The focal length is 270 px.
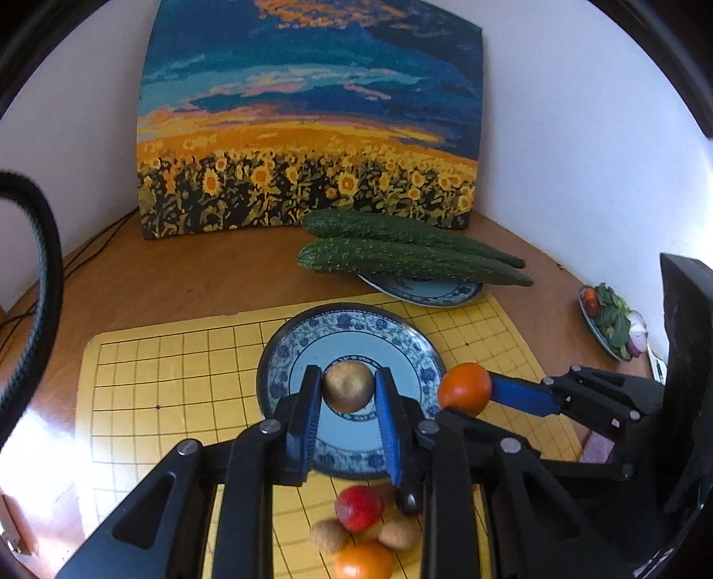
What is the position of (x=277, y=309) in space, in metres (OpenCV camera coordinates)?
(-0.063, 0.006, 0.247)

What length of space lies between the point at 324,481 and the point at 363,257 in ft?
0.61

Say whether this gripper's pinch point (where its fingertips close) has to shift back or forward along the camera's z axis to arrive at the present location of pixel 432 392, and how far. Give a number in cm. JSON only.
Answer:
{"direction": "forward", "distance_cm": 7.6}

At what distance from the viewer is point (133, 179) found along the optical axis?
0.28 m

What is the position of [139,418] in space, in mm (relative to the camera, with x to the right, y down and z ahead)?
(-159, 89, 152)

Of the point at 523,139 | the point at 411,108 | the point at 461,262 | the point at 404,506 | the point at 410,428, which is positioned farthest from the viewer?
the point at 523,139

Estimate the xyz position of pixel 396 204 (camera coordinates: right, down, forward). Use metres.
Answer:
(0.072, -0.140, 0.367)

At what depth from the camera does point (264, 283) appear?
271 millimetres

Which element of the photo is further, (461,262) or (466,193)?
(466,193)

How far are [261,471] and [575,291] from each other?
572mm

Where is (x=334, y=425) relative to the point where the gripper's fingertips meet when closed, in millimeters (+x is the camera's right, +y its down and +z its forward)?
(-8, 53, 51)

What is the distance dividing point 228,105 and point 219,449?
0.34m

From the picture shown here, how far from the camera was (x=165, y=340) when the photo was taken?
201 mm

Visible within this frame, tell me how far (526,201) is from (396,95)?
326 millimetres

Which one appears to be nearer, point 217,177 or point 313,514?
point 313,514

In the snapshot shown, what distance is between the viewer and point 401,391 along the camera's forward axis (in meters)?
0.21

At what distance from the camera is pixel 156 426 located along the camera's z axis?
153 millimetres

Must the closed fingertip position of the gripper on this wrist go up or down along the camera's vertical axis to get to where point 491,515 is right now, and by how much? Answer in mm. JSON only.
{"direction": "down", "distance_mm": 24}

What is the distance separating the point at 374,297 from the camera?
0.914 ft

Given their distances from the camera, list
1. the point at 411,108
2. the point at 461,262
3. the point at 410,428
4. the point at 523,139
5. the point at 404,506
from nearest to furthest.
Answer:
the point at 410,428
the point at 404,506
the point at 461,262
the point at 411,108
the point at 523,139

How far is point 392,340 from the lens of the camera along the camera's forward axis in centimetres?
23.8

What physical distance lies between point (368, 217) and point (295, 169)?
0.382ft

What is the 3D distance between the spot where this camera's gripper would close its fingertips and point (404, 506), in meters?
0.10

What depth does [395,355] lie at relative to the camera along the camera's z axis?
0.23 m

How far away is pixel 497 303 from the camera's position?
0.31m

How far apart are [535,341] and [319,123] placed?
0.38m

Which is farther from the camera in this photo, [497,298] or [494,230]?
[494,230]
